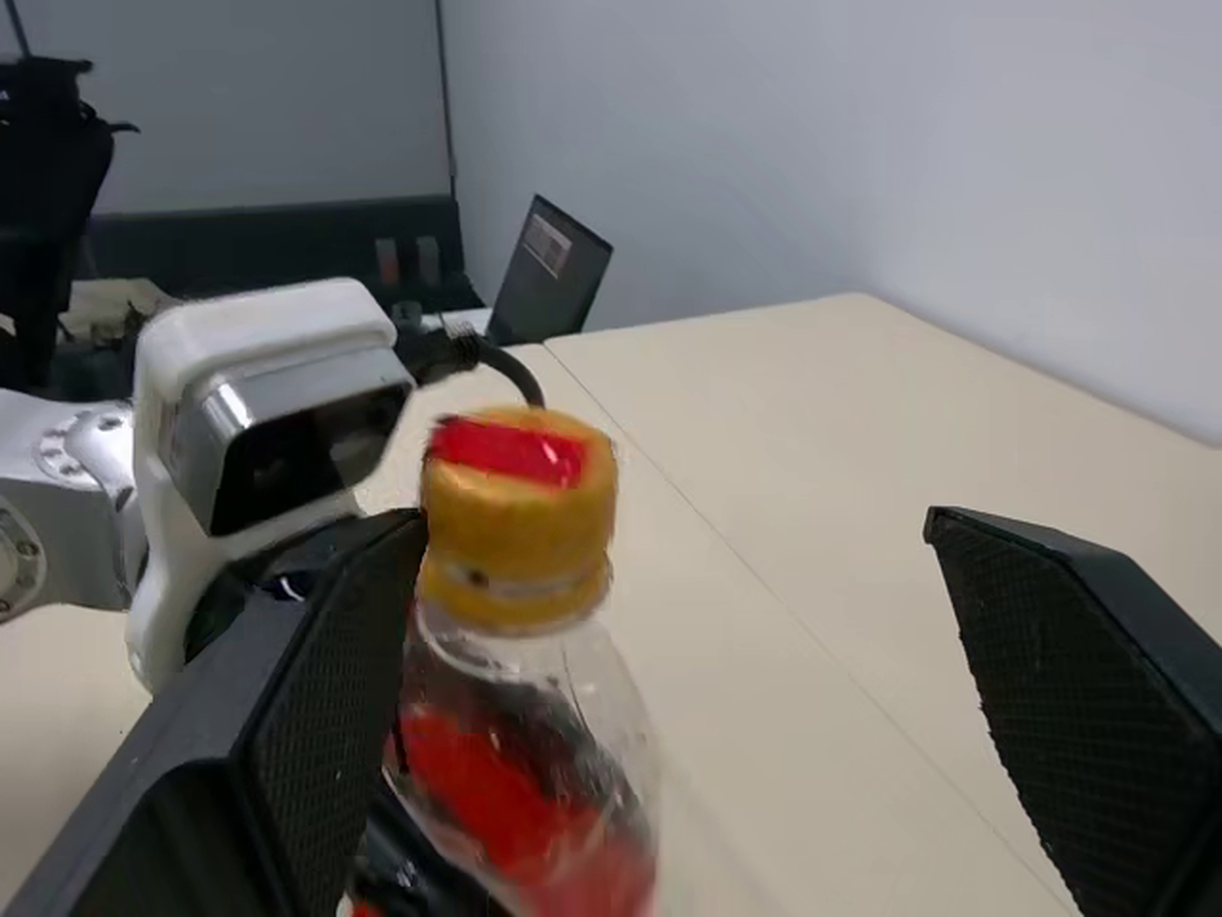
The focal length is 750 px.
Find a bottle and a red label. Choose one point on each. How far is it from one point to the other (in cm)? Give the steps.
Bottle: pixel (499, 593), depth: about 11.1 cm
Red label: pixel (537, 457), depth: about 11.0 cm
Gap in the image plane: about 2.1 cm
Depth gap = 11.1 - 11.0 = 0.1 cm
Total distance = sqrt(gap in the image plane^2 + depth gap^2) = sqrt(2.1^2 + 0.1^2) = 2.1 cm
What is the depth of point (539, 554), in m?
0.11
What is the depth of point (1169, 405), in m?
0.59
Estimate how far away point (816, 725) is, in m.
0.34
